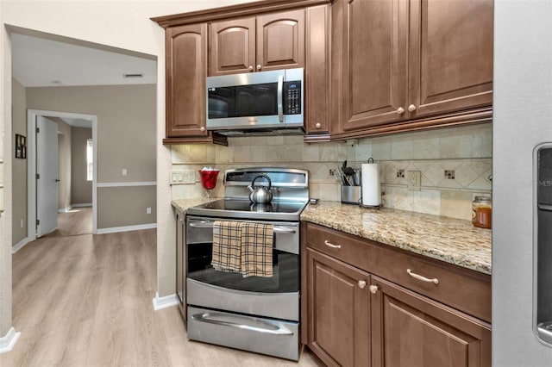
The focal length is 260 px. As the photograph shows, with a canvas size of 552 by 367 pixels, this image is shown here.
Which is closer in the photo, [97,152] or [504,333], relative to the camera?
[504,333]

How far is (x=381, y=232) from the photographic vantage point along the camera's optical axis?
1.11 m

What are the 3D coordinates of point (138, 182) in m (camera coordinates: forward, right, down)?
(5.10, -2.73, -0.03)

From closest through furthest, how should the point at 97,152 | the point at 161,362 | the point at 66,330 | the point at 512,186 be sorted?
1. the point at 512,186
2. the point at 161,362
3. the point at 66,330
4. the point at 97,152

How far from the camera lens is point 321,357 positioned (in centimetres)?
144

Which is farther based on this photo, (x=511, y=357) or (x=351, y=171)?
(x=351, y=171)

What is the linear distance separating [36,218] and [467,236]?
5.77 m

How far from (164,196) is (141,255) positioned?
1846 millimetres

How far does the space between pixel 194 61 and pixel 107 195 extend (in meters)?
3.95

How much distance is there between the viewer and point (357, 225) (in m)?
1.24

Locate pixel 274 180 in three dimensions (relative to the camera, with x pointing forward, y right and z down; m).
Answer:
(2.20, -0.01, -0.03)

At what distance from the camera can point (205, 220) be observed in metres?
1.70

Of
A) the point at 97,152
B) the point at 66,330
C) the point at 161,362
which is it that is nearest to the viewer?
the point at 161,362

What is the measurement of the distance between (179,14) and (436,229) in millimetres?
2297

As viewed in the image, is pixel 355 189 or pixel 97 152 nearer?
pixel 355 189

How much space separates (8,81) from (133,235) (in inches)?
136

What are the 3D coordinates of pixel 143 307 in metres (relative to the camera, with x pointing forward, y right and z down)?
(2.20, -1.13, 1.06)

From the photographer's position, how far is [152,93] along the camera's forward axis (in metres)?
5.07

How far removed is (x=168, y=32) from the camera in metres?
2.09

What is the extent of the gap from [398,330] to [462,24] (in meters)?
1.26

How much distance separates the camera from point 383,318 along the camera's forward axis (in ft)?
3.54

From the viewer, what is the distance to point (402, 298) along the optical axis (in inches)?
39.3

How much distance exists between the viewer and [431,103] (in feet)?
3.87
